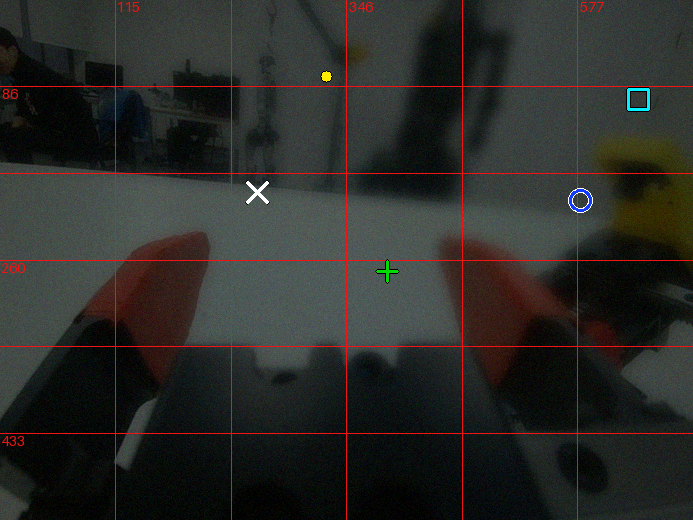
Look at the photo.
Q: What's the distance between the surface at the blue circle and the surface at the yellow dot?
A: approximately 2.3 m
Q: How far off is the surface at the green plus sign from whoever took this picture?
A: approximately 0.4 m
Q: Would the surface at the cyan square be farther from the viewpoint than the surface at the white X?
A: yes
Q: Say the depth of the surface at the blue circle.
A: approximately 2.6 m
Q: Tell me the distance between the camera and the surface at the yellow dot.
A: approximately 2.6 m
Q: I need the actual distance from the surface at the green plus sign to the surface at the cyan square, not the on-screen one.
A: approximately 3.2 m
